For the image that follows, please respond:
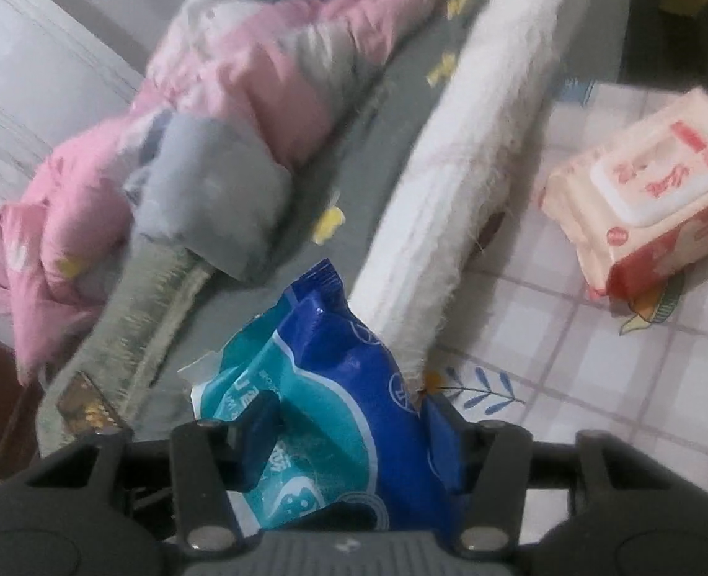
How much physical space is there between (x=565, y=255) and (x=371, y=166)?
0.823 feet

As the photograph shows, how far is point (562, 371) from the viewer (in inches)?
11.91

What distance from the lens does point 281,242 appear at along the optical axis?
1.852 feet

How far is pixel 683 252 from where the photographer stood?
0.253 metres

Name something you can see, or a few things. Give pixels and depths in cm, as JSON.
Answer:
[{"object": "bed", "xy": [341, 177], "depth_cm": 55.0}, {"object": "checked mat", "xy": [682, 413], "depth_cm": 23.2}, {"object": "pink wipes pack", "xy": [670, 195], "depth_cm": 25.5}, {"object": "bedding", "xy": [230, 102], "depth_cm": 53.0}]

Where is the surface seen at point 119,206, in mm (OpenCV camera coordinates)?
(-474, -168, 849)

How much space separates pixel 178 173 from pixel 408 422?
18.53 inches

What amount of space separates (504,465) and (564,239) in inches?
12.60

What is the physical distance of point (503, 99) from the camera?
0.410 meters

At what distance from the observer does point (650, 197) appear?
10.41 inches

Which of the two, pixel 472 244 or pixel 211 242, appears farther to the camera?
pixel 211 242

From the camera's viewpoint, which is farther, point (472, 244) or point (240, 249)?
point (240, 249)

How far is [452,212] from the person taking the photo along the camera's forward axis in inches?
14.43

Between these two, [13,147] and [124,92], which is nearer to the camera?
[13,147]

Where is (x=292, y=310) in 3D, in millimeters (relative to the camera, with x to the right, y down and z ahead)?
(-19, 7, 147)

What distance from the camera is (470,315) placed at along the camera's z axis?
0.369 m

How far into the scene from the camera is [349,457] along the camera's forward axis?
0.391ft

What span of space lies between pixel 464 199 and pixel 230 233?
0.285m
